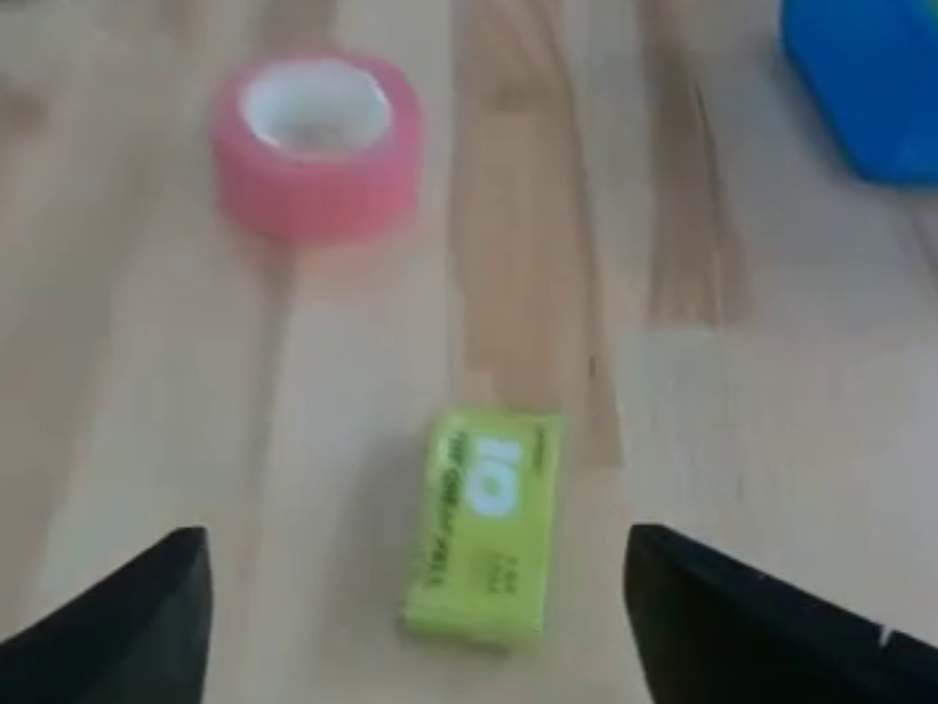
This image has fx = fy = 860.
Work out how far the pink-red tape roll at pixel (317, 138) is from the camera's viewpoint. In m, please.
About 0.255 metres.
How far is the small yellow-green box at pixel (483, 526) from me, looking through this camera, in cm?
About 18.7 centimetres.
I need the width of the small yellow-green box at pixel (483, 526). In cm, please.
About 2.7 centimetres.
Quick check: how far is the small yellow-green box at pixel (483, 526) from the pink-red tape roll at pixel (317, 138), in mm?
About 133 millimetres.
